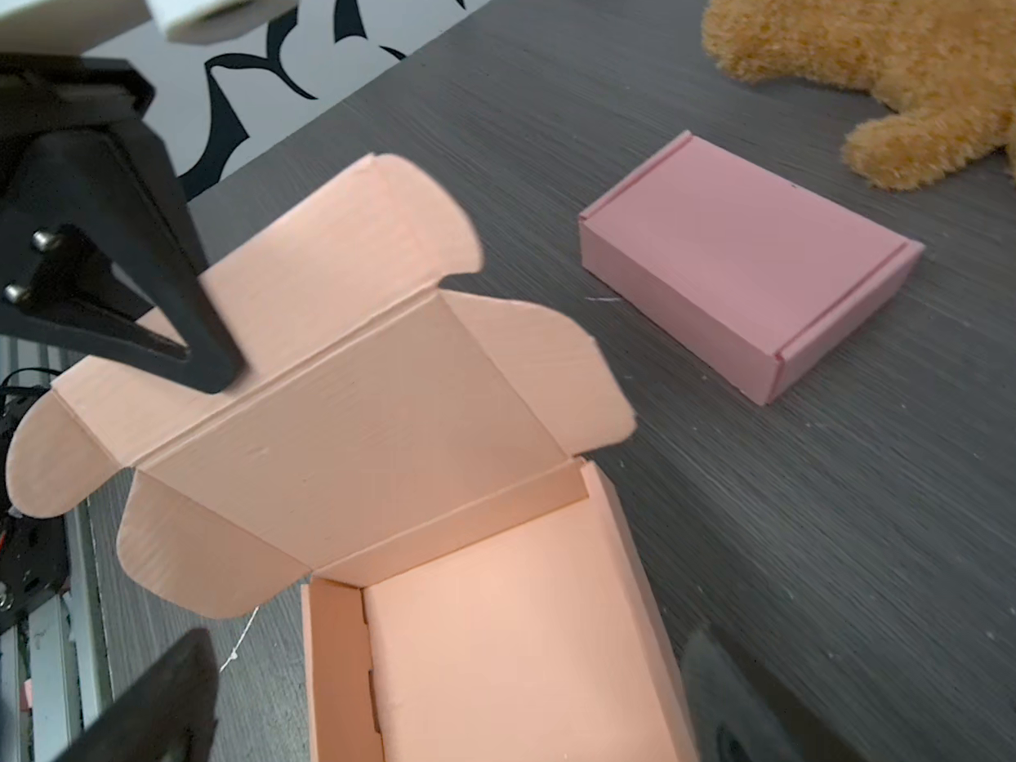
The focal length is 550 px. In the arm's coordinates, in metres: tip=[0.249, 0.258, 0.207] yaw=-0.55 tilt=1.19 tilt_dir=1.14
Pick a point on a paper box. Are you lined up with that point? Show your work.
Paper box: pixel (379, 470)
Where the gripper would land if it went straight down: (569, 760)
Error right in the picture: about -0.051 m
Error up in the picture: about 0.080 m
Picture right, in the arm's axes = (cos(yaw), sin(yaw)) = (cos(-0.55), sin(-0.55)) = (0.853, -0.523)
Picture up, in the arm's axes = (-sin(yaw), cos(yaw)) = (0.523, 0.853)
Move = error right * picture right + error up * picture up = -0.051 * (0.853, -0.523) + 0.080 * (0.523, 0.853) = (-0.002, 0.095) m
Goal = tip + move = (0.249, 0.258) + (-0.002, 0.095) = (0.247, 0.353) m
Length of the move = sqrt((-0.002)^2 + 0.095^2) = 0.095 m
Lined up (within 0.02 m)? 0.095 >= 0.02, so no
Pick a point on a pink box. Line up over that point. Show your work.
Pink box: pixel (755, 269)
Where the gripper would land if it went straight down: (569, 760)
Error right in the picture: about 0.134 m
Error up in the picture: about 0.202 m
Picture right, in the arm's axes = (cos(yaw), sin(yaw)) = (cos(-0.55), sin(-0.55)) = (0.853, -0.523)
Picture up, in the arm's axes = (-sin(yaw), cos(yaw)) = (0.523, 0.853)
Move = error right * picture right + error up * picture up = 0.134 * (0.853, -0.523) + 0.202 * (0.523, 0.853) = (0.220, 0.102) m
Goal = tip + move = (0.249, 0.258) + (0.220, 0.102) = (0.469, 0.360) m
Length of the move = sqrt(0.220^2 + 0.102^2) = 0.242 m
Already lined up (within 0.02 m)? 0.242 >= 0.02, so no
